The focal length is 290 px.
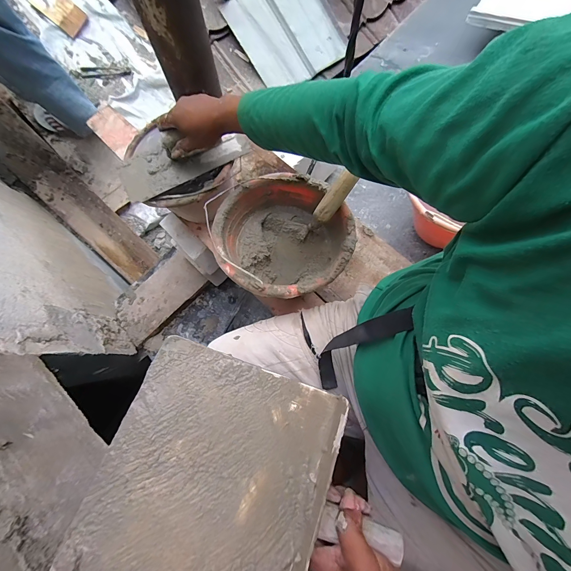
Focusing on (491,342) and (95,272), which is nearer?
(491,342)

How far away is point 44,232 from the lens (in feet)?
3.57

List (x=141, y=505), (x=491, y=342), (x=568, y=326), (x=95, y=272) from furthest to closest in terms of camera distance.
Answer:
(x=95, y=272) > (x=141, y=505) > (x=491, y=342) > (x=568, y=326)

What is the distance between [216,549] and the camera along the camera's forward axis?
0.30 metres

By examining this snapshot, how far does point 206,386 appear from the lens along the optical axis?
340 millimetres

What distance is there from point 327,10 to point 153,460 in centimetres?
213.8

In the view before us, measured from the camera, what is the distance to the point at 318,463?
0.33 meters

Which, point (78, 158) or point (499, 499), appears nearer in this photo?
point (499, 499)

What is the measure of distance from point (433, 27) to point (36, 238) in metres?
1.79

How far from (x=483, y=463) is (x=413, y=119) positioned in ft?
0.89

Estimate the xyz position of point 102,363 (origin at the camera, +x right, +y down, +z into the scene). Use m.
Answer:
(-0.509, 0.216, 0.815)

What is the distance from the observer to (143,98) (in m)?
1.47

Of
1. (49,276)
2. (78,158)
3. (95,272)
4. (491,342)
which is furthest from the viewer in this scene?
(78,158)

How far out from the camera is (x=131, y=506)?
29.5cm

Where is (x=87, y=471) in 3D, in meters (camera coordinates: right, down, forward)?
(-0.297, 0.280, 0.441)

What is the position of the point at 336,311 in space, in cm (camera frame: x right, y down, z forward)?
(8.9, 4.6, 51.5)

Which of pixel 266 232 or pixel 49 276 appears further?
pixel 49 276

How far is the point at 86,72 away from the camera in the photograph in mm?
1419

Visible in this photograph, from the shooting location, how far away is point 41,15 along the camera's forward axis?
1.35 m

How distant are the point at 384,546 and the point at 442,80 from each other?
0.43 metres

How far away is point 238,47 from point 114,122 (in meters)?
1.03

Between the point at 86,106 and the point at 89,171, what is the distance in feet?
1.09

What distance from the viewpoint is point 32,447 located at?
1.323ft
